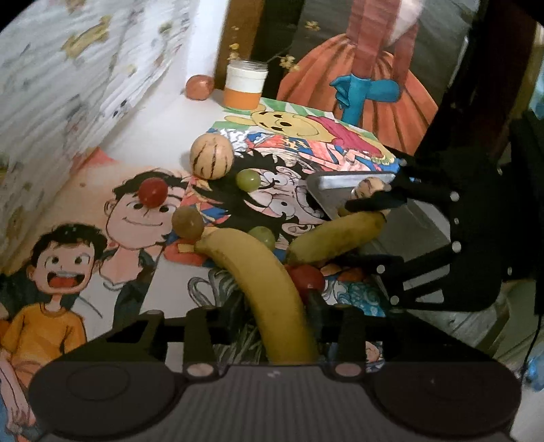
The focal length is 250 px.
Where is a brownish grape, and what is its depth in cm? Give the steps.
Location: (188, 221)
Edge pixels: (177, 235), (199, 212)
Size in pixels = sqrt((199 - 177)^2 + (235 - 212)^2) = 32 px
Real size: about 2.6 cm
Distance = focal length * real size / size in pixels = 250 * 2.6 / 32 = 20.3 cm
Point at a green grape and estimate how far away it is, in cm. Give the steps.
Location: (247, 180)
Edge pixels: (237, 186), (259, 175)
Size in pixels = sqrt((259 - 237)^2 + (186 - 175)^2) = 25 px
Real size: about 2.7 cm
Distance = focal length * real size / size in pixels = 250 * 2.7 / 25 = 27.0 cm
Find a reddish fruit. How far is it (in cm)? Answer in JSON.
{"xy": [200, 86], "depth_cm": 45.7}
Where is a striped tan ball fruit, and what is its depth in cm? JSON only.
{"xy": [211, 156], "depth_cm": 25.3}
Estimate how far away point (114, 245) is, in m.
0.182
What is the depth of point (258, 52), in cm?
64.1
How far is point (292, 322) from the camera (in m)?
0.136
